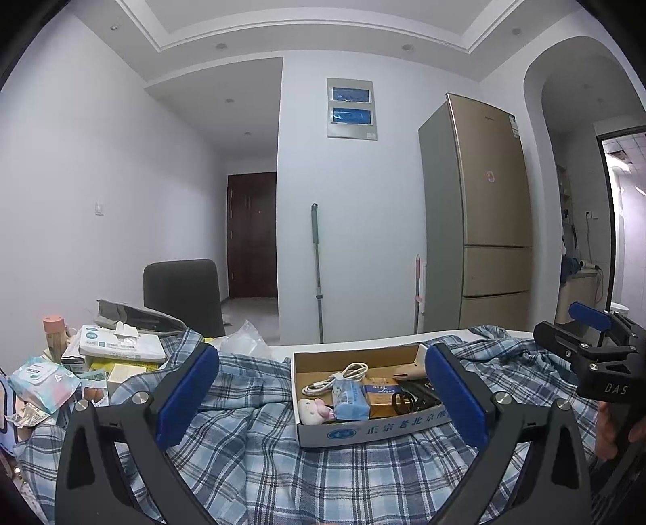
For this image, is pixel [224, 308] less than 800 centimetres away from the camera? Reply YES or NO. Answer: YES.
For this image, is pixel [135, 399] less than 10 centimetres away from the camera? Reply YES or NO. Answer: YES.
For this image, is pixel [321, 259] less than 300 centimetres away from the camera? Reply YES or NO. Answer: YES.
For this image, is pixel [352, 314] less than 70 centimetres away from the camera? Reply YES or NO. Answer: NO.
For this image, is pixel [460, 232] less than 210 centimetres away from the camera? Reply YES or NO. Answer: YES.
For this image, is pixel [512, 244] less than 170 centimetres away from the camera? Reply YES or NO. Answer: YES.
